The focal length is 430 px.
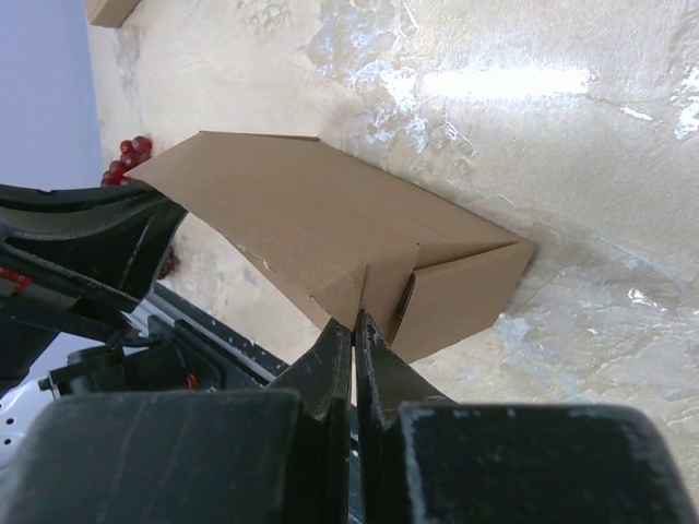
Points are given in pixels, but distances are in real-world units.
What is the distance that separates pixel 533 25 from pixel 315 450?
225 mm

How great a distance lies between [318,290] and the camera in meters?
0.13

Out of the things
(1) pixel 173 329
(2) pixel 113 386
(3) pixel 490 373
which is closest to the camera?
(3) pixel 490 373

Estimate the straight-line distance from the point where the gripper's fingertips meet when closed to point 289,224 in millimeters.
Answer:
44

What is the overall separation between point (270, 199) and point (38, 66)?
628 mm

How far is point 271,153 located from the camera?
0.23m

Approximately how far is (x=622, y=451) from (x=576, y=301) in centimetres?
20.3

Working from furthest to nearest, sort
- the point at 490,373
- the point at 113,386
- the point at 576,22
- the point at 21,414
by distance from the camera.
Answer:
the point at 113,386
the point at 21,414
the point at 490,373
the point at 576,22

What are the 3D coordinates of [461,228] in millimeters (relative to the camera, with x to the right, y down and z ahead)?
(48, -18, 198)

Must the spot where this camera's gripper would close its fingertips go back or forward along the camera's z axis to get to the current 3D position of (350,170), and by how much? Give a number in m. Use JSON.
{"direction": "forward", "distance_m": 0.087}

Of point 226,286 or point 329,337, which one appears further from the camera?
point 226,286

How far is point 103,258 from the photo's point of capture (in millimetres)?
233

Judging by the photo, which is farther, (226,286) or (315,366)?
(226,286)

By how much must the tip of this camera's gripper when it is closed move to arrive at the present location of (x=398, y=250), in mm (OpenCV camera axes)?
(16, -24, 3)

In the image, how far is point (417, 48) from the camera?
0.25 meters

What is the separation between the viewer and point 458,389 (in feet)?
0.90

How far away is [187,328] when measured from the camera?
54.1 cm

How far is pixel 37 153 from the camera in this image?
0.61 metres

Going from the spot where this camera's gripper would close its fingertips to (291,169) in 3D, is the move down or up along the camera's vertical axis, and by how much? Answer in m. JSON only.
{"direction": "up", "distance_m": 0.067}

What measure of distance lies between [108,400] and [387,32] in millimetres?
276

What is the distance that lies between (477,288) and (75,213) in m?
0.20

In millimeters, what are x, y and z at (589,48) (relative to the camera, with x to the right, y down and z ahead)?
(103, -98, 189)

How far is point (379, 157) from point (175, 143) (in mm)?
301

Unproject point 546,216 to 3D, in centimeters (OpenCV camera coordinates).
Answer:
(9.5, -2.6, 21.6)

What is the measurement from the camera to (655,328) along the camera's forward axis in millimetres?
192

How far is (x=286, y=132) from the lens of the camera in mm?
342

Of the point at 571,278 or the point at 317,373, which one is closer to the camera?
the point at 317,373
